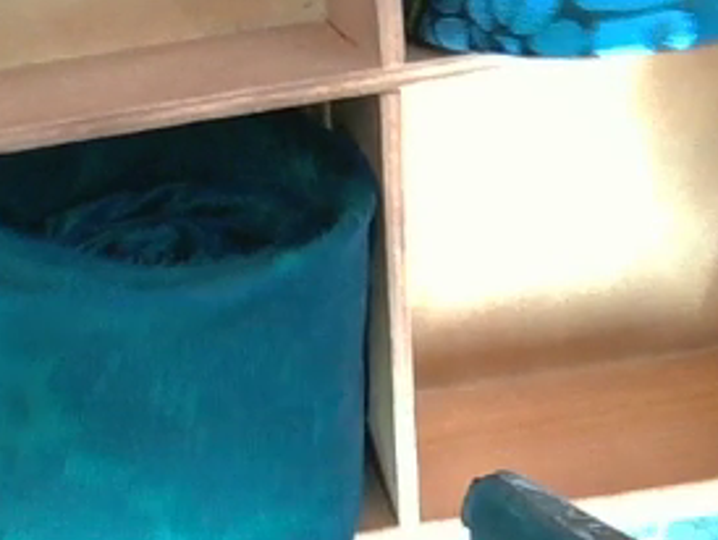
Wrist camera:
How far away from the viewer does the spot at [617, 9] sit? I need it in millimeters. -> 130
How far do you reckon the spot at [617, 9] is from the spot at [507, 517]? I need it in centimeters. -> 6.6
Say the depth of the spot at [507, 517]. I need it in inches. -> 5.5
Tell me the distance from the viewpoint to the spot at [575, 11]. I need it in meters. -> 0.133
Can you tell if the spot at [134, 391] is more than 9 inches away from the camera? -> Nope.
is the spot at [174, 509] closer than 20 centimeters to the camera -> Yep.
